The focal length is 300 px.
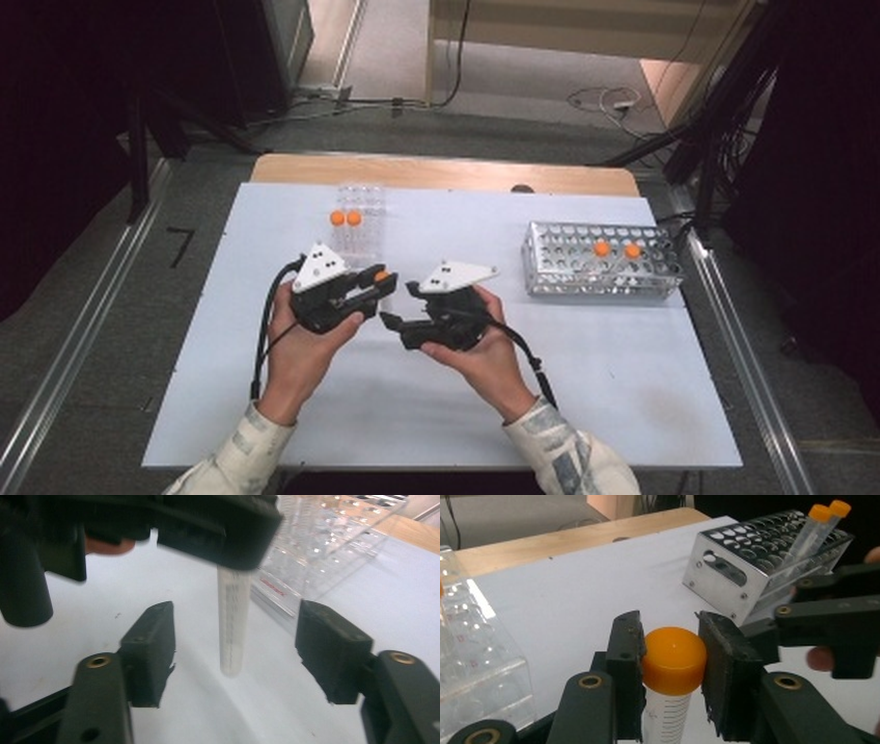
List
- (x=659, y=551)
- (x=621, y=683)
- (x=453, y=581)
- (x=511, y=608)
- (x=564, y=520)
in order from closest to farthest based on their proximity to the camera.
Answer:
(x=621, y=683)
(x=453, y=581)
(x=511, y=608)
(x=659, y=551)
(x=564, y=520)

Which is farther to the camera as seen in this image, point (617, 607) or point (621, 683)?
point (617, 607)

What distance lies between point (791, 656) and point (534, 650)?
0.901 ft

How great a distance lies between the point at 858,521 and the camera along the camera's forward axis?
0.979 m

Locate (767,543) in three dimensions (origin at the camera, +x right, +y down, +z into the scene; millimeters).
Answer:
(131, -93, 375)

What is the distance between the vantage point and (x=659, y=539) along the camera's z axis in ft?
1.627

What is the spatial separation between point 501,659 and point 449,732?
5.6 cm

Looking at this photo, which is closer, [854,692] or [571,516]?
[854,692]

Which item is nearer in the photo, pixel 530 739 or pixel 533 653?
pixel 530 739

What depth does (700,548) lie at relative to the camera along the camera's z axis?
367 millimetres

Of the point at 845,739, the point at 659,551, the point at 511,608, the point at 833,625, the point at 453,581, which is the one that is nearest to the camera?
the point at 845,739

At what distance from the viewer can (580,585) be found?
36.0cm

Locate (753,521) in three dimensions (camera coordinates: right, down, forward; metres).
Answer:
(0.127, -0.134, 0.421)

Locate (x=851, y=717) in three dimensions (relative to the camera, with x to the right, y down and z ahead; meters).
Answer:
(0.186, 0.096, 0.295)

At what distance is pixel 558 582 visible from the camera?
0.356 m

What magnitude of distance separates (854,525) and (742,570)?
86.7cm

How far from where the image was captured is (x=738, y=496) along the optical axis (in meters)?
1.310

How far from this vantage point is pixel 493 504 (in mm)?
2020

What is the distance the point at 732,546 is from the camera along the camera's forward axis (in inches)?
13.82

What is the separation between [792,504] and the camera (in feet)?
3.694

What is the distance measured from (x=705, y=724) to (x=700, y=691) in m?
0.033

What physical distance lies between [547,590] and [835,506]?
348mm

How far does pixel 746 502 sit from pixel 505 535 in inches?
53.61
